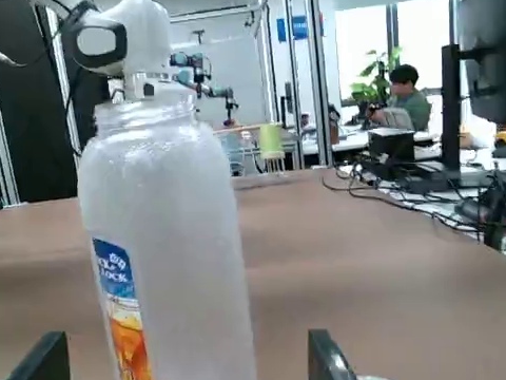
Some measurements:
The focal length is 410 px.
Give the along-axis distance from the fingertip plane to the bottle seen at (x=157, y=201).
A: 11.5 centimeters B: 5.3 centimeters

B

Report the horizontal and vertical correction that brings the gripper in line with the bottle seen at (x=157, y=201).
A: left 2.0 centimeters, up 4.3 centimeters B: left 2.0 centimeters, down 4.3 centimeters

A

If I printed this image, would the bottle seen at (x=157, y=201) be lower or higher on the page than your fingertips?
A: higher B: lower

A

